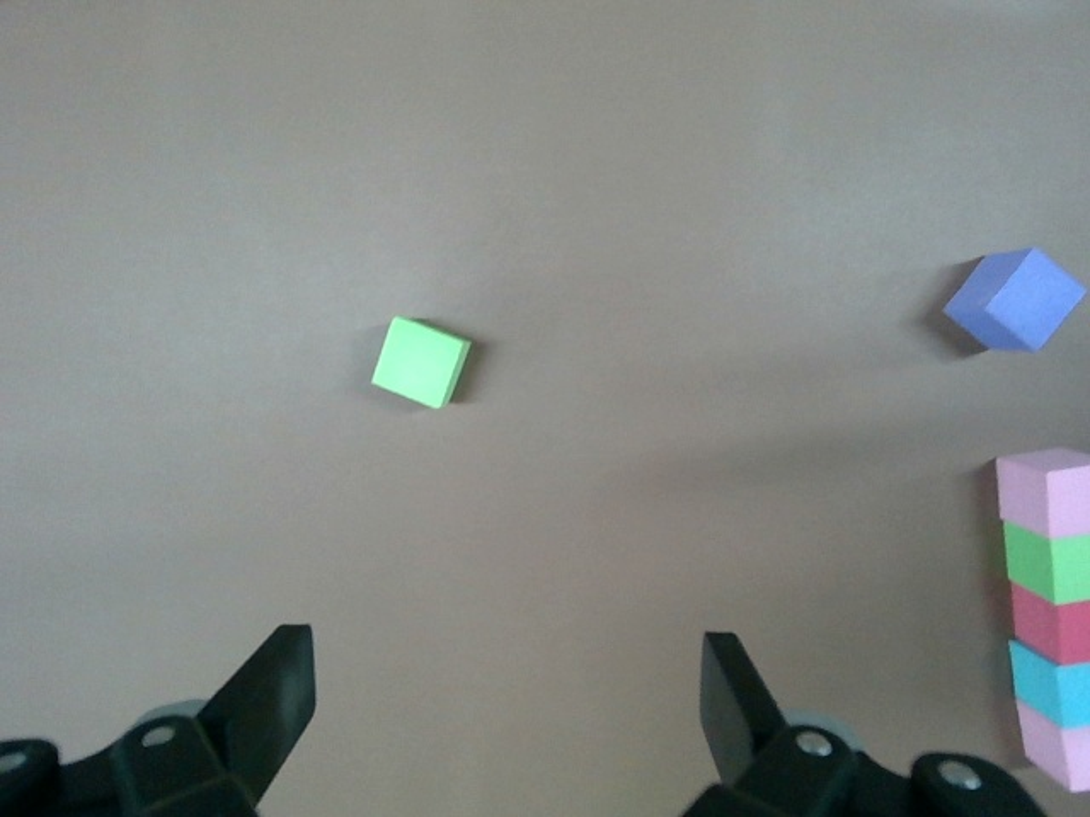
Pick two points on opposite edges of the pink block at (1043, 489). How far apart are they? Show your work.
True size: about 7.8 cm
Opposite edges: (1043, 451), (1043, 535)
Apparent size = 535 - 451 = 84 px
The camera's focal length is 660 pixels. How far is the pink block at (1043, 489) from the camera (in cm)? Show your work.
Distance from the camera = focal length * true size / apparent size = 660 * 7.8 / 84 = 61.3 cm
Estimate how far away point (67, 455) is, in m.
0.62
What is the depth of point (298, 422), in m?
0.61
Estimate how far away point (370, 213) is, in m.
0.59
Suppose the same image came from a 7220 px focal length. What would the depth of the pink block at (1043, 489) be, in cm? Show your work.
Distance from the camera = focal length * true size / apparent size = 7220 * 7.8 / 84 = 670.4 cm
